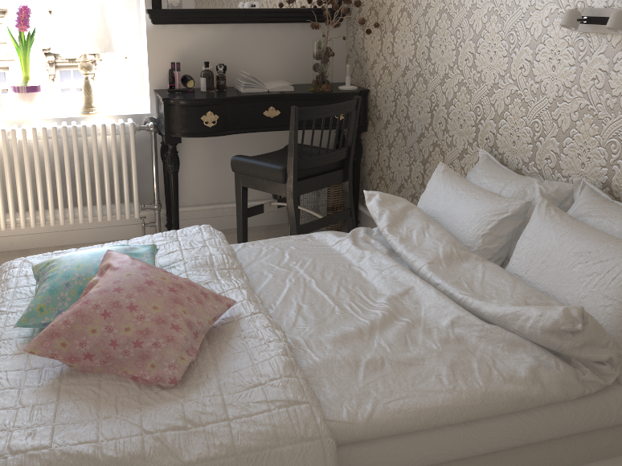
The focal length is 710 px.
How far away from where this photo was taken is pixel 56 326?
1.57 meters

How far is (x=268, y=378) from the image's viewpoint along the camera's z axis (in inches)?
58.5

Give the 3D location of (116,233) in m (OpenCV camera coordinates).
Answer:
(-1.07, 0.00, 3.90)

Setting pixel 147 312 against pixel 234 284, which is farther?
pixel 234 284

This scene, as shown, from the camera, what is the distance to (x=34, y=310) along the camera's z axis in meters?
1.72

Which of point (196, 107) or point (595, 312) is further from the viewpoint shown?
point (196, 107)

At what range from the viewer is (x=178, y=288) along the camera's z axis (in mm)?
1662

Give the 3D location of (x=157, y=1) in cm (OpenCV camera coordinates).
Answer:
(-80, -120, 359)

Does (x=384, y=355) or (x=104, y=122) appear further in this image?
(x=104, y=122)

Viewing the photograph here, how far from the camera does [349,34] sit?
12.9ft

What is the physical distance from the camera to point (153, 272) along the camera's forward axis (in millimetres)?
1682

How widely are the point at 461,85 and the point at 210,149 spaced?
159 cm

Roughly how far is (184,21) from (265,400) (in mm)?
2707

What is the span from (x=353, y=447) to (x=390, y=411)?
104 mm

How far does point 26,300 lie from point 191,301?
561 mm

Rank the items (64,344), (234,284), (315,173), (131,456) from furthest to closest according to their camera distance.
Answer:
1. (315,173)
2. (234,284)
3. (64,344)
4. (131,456)

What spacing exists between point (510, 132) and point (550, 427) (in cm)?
128

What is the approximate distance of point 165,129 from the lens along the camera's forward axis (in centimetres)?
348

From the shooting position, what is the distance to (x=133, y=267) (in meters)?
1.70

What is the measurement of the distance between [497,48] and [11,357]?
195 cm

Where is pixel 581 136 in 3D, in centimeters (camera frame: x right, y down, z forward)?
(86, -30, 225)

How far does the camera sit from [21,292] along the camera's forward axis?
1.97 m

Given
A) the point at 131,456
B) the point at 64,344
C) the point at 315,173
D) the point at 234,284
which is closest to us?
the point at 131,456
